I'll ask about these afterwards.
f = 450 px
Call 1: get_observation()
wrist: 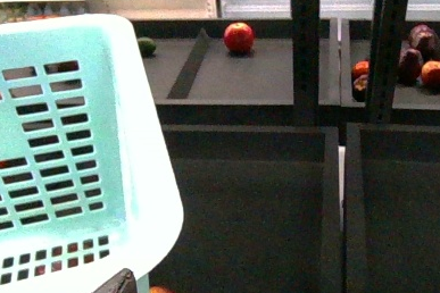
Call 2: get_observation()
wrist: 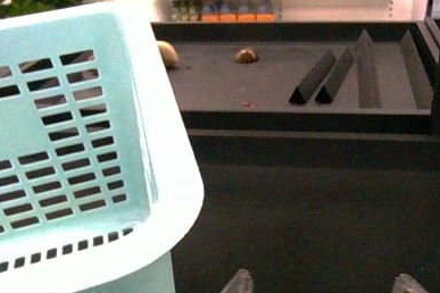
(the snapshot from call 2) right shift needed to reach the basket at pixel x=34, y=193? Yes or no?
No.
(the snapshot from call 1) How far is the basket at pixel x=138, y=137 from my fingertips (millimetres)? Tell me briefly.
approx 167 mm
